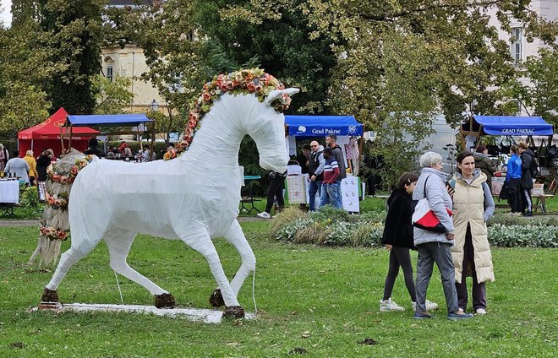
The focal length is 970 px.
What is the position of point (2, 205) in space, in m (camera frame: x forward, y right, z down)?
(25.31, -7.19, 0.69)

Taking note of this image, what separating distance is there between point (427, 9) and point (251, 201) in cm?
999

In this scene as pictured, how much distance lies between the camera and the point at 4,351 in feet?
26.8

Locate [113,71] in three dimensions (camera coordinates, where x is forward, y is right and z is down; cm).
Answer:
(7956, -1353, -883)

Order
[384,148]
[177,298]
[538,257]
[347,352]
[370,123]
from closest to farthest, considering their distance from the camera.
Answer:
1. [347,352]
2. [177,298]
3. [538,257]
4. [384,148]
5. [370,123]

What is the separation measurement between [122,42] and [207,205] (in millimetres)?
30557

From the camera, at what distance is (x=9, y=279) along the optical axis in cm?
1372

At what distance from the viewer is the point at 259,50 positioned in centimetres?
3353

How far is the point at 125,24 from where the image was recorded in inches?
1527

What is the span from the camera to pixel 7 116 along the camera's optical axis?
37.0 meters

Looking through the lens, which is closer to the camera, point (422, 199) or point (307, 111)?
point (422, 199)

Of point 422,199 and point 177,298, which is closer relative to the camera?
point 422,199

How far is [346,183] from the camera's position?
23109 mm

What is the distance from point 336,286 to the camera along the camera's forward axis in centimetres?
1301

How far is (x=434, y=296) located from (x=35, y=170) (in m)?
21.3

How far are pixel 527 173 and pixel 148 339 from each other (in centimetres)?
1778

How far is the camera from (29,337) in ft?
29.4

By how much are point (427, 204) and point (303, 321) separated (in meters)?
1.75

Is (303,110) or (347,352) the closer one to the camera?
(347,352)

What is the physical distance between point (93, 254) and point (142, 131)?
13.4 meters

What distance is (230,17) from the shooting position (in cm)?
3108

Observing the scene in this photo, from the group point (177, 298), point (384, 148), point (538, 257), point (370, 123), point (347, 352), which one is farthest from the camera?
point (370, 123)

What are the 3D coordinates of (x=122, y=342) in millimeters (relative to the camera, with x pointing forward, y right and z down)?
(8656, -1397, 1457)
